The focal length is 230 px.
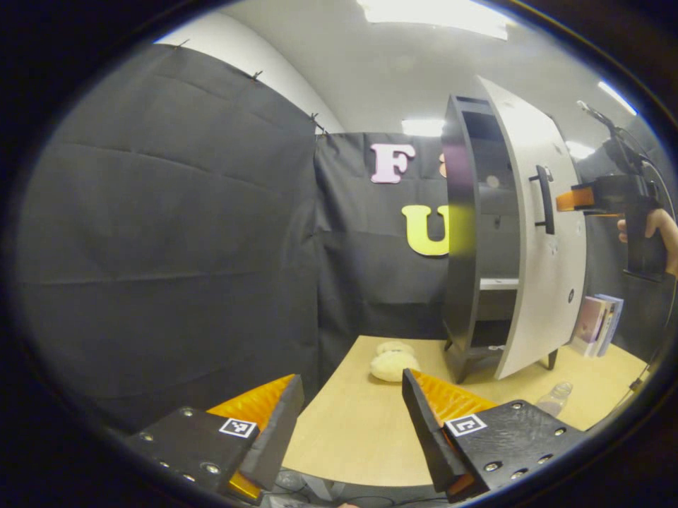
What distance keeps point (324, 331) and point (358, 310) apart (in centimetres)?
25.9

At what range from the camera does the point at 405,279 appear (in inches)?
46.54

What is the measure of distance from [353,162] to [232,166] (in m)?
0.88

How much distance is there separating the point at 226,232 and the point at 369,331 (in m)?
0.95

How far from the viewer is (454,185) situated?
710mm

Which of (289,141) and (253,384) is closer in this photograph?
(253,384)

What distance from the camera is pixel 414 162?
4.420 feet

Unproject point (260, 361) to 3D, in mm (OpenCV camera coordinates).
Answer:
(-349, 539, 853)

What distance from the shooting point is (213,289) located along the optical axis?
0.70 metres

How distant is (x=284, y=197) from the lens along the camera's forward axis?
3.659 feet

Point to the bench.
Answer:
[352,437]

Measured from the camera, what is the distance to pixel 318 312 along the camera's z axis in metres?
1.27

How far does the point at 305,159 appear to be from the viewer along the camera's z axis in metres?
1.31

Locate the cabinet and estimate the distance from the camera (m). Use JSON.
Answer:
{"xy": [465, 233], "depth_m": 0.612}

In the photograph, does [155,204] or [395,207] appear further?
[395,207]

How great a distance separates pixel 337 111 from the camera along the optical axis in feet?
9.44

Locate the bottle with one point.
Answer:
(554,398)

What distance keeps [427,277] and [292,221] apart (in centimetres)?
80.9

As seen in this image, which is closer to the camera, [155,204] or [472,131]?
[155,204]

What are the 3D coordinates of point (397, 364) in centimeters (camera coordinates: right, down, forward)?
(17.2, 36.9, 57.5)
